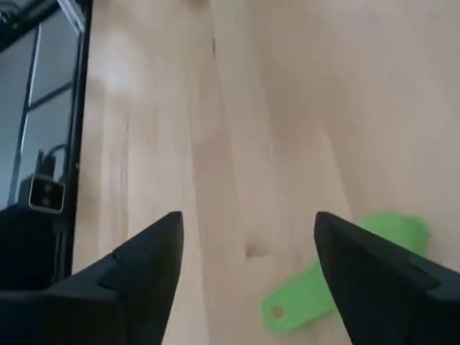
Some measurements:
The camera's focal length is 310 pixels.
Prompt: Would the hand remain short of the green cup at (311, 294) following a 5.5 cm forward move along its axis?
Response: Yes

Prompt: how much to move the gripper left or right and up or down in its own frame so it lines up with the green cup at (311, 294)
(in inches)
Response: 2.2 in to the right; 4.6 in down

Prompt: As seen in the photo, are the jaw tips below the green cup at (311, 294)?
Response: No

